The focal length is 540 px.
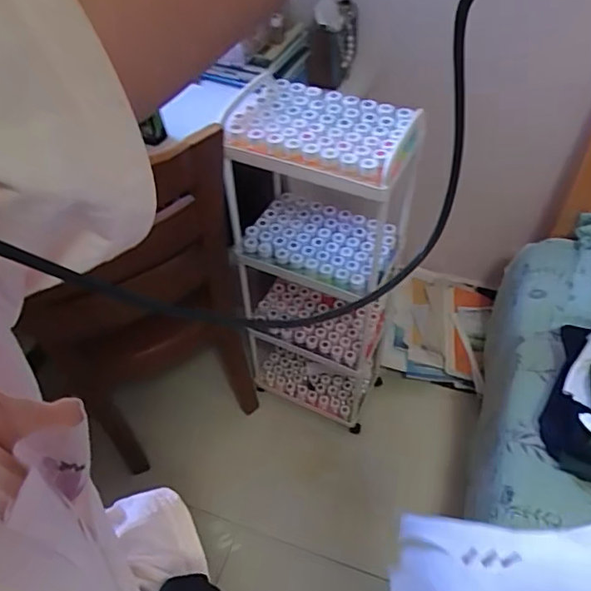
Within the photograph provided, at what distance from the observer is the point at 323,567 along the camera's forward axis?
50.67 inches

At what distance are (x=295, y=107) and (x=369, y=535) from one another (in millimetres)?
975

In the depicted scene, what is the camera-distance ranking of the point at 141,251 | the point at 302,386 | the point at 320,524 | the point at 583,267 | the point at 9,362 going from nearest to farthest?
the point at 9,362 → the point at 141,251 → the point at 583,267 → the point at 320,524 → the point at 302,386

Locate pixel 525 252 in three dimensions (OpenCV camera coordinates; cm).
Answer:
(56.3, -10.5, 129.8)

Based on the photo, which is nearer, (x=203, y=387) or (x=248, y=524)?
(x=248, y=524)

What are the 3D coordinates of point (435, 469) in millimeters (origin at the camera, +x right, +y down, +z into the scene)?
(330, 408, 1254)

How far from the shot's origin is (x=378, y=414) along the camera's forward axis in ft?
4.941

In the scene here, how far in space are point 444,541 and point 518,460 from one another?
339 mm

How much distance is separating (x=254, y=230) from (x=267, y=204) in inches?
2.88

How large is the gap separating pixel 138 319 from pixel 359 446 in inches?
27.17

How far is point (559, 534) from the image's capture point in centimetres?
53.6

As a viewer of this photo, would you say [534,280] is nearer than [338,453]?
Yes

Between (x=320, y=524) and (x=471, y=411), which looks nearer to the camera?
(x=320, y=524)

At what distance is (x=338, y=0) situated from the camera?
1.025m

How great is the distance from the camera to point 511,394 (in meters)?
1.095

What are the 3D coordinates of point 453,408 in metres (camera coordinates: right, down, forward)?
(0.450, 0.321, 1.518)

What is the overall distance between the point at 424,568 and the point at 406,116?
2.255ft

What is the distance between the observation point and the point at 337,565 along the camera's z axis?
4.199 ft

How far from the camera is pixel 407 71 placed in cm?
105.2

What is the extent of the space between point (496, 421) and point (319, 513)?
0.486 m

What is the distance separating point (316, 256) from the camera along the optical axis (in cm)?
106.9

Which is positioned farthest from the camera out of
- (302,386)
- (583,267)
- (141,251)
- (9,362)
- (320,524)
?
(302,386)

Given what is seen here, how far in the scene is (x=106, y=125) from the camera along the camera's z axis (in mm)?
202
